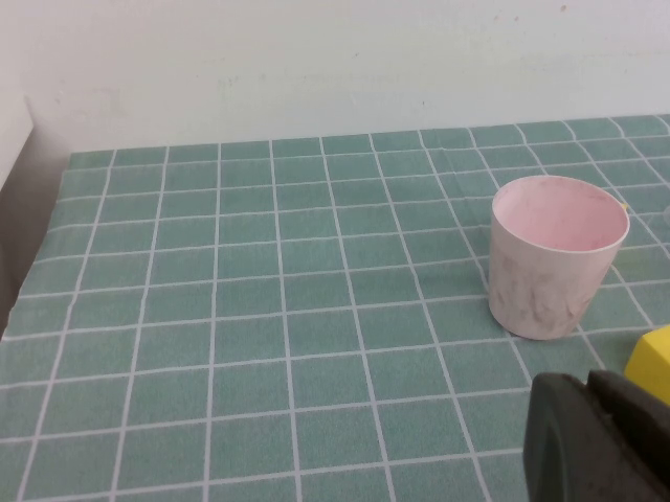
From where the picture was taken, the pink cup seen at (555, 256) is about 37 cm away.
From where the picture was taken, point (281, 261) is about 49 cm away.
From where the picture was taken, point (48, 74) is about 57 cm away.
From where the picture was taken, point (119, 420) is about 37 cm away.
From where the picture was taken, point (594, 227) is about 41 cm away.
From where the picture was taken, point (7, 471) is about 35 cm away.
